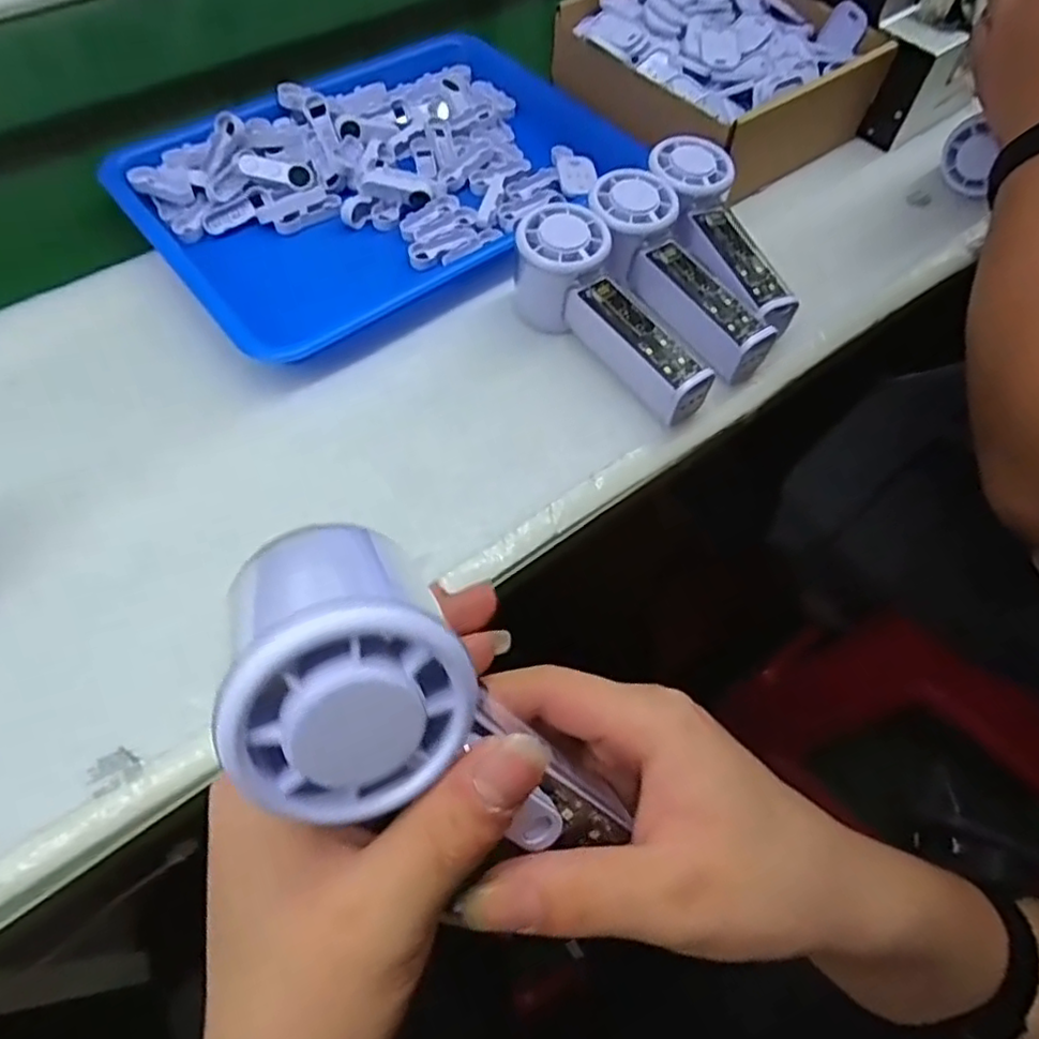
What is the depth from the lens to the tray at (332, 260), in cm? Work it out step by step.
Opposite edges: (98, 176), (647, 151)
Physical size across the view ≈ 41.5 cm
Apparent size = √((647 - 98)² + (176 - 151)²) = 550 px
Focal length ≈ 680 px
Distance from the camera = focal length · physical size / apparent size = 680 · 41.5 / 550 = 51.3 cm
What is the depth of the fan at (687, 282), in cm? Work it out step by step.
Opposite edges: (601, 178), (748, 378)
Physical size across the view ≈ 15.9 cm
Apparent size = √((748 - 601)² + (378 - 178)²) = 248 px
Distance from the camera = focal length · physical size / apparent size = 680 · 15.9 / 248 = 43.6 cm
